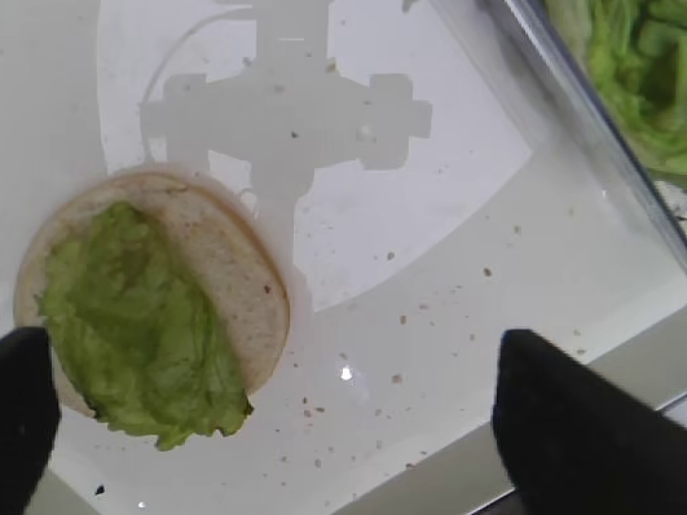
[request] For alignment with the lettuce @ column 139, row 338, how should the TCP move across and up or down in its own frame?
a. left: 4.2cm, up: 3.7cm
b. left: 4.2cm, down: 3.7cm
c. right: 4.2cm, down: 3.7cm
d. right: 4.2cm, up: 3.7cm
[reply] b
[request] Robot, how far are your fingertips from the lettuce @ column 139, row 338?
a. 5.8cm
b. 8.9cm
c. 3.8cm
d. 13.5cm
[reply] b
